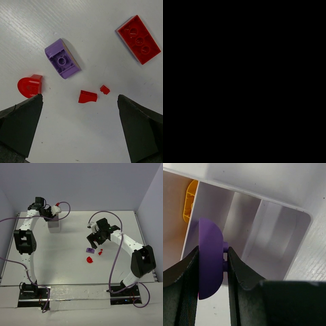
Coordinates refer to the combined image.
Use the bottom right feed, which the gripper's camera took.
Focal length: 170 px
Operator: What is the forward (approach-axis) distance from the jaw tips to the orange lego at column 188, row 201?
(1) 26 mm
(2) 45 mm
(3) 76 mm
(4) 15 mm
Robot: (3)
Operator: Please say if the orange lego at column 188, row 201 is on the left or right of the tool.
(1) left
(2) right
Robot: (1)
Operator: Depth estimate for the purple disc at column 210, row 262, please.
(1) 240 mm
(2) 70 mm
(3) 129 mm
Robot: (3)
